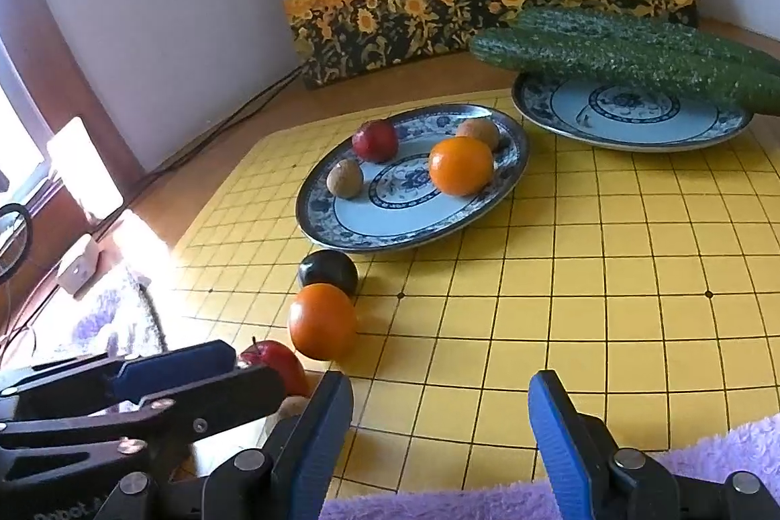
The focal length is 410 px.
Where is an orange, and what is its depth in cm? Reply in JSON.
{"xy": [462, 162], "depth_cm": 20.4}
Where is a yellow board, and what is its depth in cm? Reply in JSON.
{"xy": [685, 290], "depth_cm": 15.5}
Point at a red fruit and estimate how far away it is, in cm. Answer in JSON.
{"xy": [376, 138], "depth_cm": 26.0}
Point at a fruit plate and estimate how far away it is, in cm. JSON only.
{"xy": [399, 211], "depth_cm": 23.4}
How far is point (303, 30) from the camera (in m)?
0.44
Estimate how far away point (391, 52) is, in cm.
43.7
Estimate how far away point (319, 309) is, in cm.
16.6
